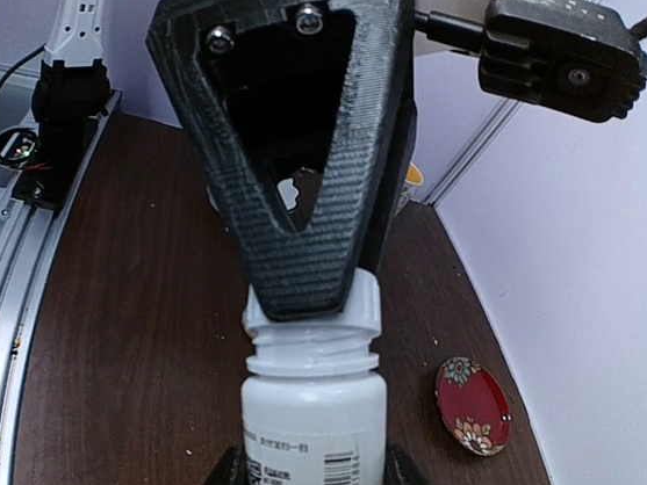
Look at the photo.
**Question:** Report the point-to-point distance between the spot at (x=124, y=135) and the spot at (x=282, y=425).
1. 3.3 inches
2. 12.1 inches
3. 23.4 inches
4. 6.3 inches
**Answer:** 3

**Question:** Camera-wise, the spot at (x=345, y=404) or the spot at (x=431, y=79), which is closer?
1. the spot at (x=431, y=79)
2. the spot at (x=345, y=404)
**Answer:** 2

**Question:** Give me the depth of the spot at (x=124, y=135).
1. 4.8 inches
2. 2.3 inches
3. 10.1 inches
4. 21.3 inches
**Answer:** 4

**Question:** Between the spot at (x=515, y=53) and the spot at (x=122, y=334), how much farther out is the latter?
1. 9.8 inches
2. 17.7 inches
**Answer:** 1

**Question:** Tell me the distance from the viewpoint to the spot at (x=282, y=425).
1. 1.6 inches
2. 4.8 inches
3. 0.9 inches
4. 2.7 inches
**Answer:** 4

